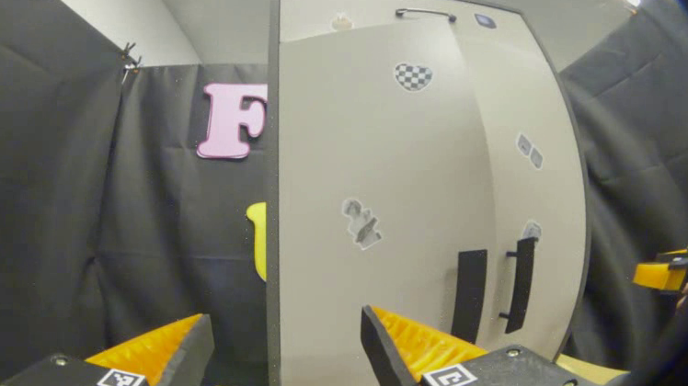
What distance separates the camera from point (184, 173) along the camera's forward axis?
94.4cm

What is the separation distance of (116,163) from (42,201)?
372 mm

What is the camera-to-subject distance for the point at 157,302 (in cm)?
78.0

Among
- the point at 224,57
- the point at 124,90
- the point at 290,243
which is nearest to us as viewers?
the point at 290,243

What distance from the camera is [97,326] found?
2.024ft

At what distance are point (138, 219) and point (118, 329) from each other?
18.64 inches

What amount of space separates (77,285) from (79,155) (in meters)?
0.51

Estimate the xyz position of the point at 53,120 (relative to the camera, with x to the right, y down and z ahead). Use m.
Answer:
(-0.913, -0.246, 0.567)

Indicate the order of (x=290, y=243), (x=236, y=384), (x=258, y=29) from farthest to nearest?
(x=258, y=29), (x=236, y=384), (x=290, y=243)

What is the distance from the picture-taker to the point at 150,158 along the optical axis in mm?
908

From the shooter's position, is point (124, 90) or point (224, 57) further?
point (224, 57)

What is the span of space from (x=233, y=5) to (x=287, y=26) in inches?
90.59

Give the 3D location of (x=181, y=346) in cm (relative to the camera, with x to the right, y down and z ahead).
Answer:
(-6.4, 7.8, 9.7)

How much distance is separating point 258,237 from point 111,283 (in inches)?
22.14

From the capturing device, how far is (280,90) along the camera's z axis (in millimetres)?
422

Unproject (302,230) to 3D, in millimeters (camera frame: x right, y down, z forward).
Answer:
(-55, 57, 389)

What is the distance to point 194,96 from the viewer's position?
40.90 inches

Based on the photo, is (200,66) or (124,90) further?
(200,66)

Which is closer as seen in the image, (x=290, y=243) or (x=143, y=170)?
(x=290, y=243)

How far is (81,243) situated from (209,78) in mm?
927

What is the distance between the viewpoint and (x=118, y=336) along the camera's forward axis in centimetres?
67.4

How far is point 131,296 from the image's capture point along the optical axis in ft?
2.44

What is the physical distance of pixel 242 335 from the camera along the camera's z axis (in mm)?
856
